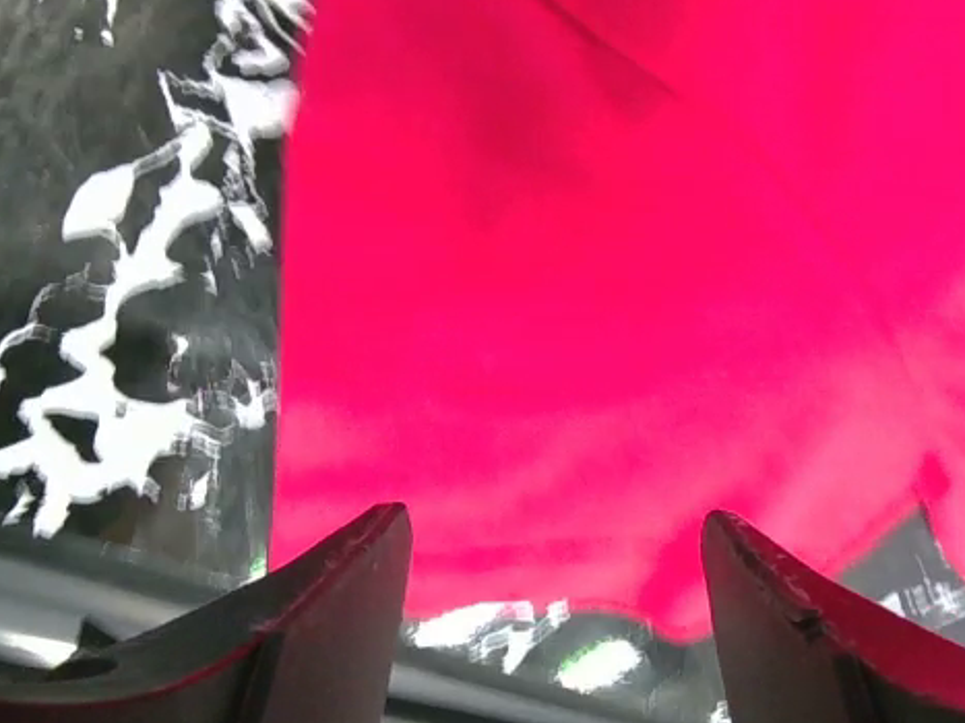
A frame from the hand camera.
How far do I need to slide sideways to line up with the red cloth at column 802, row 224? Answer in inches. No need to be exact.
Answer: About 2 in right, I think.
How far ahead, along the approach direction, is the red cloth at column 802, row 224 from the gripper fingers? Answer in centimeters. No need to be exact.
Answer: 5 cm ahead.
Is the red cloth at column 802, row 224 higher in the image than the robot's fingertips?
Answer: Yes.
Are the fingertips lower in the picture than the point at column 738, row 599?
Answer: No.
